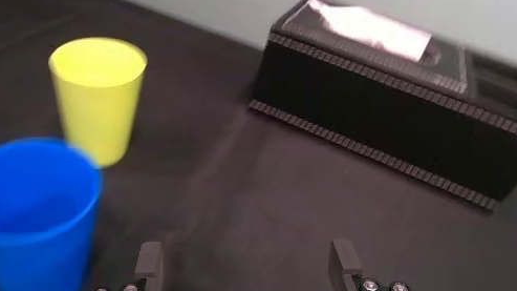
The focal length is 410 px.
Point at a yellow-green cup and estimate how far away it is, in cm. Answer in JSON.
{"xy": [98, 71], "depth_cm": 32.1}
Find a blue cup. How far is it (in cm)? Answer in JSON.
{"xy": [23, 201], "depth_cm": 22.9}
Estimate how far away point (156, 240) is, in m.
0.278
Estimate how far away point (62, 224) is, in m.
0.245
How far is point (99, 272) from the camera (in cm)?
25.1
